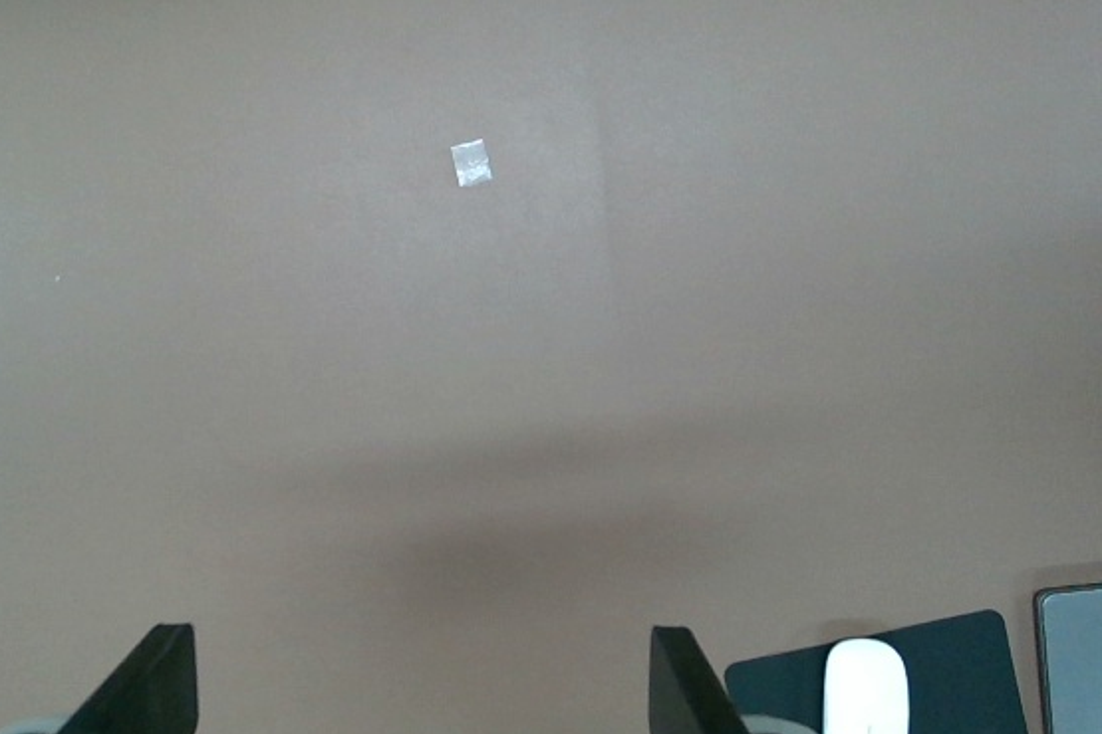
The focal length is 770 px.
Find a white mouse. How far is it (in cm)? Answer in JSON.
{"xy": [864, 733], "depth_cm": 55.3}
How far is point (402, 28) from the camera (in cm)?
54.5
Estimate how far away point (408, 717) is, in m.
0.597
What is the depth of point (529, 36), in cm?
54.0
